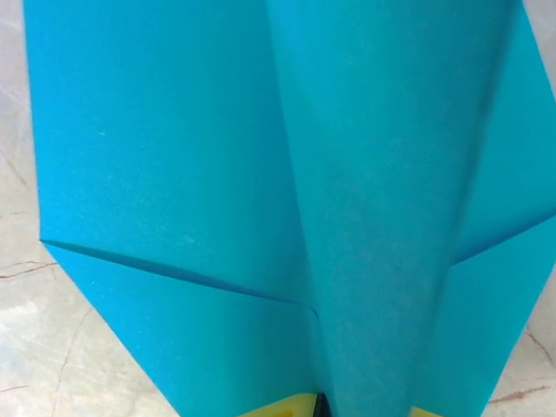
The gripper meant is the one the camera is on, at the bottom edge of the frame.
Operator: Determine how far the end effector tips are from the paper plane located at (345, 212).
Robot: 4.7 cm
